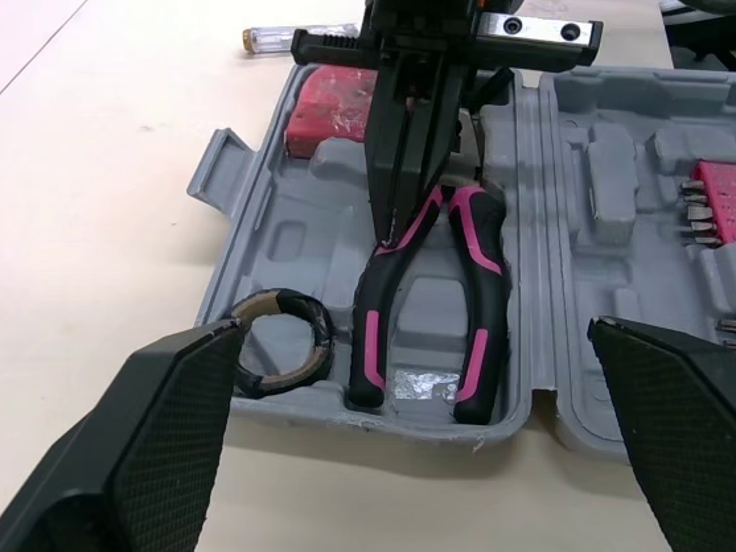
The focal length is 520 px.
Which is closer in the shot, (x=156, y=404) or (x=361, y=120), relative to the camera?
(x=156, y=404)

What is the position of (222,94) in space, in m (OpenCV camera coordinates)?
(-0.087, -0.108, 0.312)

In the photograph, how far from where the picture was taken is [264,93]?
0.310m

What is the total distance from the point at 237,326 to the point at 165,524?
4.0 cm

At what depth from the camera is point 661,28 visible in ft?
1.114

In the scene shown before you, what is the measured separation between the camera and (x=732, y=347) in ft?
0.578

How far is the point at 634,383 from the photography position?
8.6cm

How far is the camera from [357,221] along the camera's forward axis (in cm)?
21.7

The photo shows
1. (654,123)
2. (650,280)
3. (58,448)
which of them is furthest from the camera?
(654,123)

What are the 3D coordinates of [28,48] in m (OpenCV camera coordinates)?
(-0.232, -0.155, 0.358)

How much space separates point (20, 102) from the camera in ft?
1.056

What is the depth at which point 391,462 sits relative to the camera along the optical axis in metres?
0.180

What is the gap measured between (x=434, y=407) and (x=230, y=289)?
0.089 metres

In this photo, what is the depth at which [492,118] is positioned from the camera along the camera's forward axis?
247 mm

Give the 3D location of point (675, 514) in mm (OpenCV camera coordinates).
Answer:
(45, 35, 74)

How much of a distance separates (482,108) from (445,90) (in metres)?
0.068

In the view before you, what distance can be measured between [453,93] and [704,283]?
119 millimetres

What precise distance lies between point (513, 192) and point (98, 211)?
20.1cm

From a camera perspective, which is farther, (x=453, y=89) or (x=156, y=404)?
(x=453, y=89)

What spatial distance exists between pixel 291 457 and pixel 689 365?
0.145 m

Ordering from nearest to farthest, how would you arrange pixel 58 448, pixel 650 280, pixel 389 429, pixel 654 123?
pixel 58 448 < pixel 389 429 < pixel 650 280 < pixel 654 123

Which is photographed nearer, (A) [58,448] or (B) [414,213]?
(A) [58,448]

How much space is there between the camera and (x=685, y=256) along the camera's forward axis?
0.208 m
